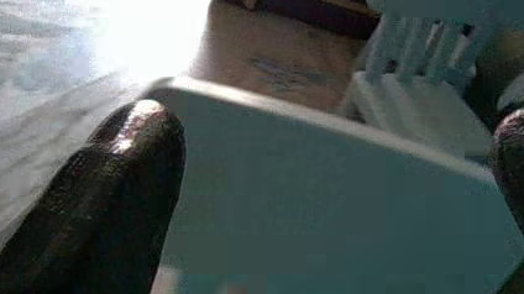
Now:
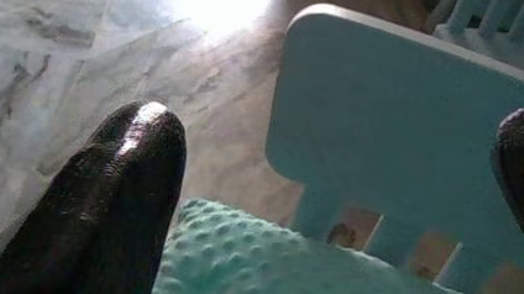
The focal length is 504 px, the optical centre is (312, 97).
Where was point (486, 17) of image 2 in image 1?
[402, 62]
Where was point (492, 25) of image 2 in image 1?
[409, 69]
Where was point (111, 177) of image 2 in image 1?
on the gripper
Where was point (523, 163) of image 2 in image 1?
on the gripper
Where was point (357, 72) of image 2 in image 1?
[215, 144]
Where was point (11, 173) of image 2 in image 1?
out of view
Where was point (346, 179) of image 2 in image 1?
[221, 259]
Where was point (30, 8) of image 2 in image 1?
out of view
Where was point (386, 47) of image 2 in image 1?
[241, 116]
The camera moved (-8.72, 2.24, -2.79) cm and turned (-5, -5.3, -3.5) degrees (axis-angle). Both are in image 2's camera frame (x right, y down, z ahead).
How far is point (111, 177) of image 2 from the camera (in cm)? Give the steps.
Same point in image 1: it moves with the camera, so can't triangulate
Depth by eye ≈ 7.2 cm
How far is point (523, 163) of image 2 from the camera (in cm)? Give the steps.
Same point in image 1: it moves with the camera, so can't triangulate
Depth by eye ≈ 9.6 cm
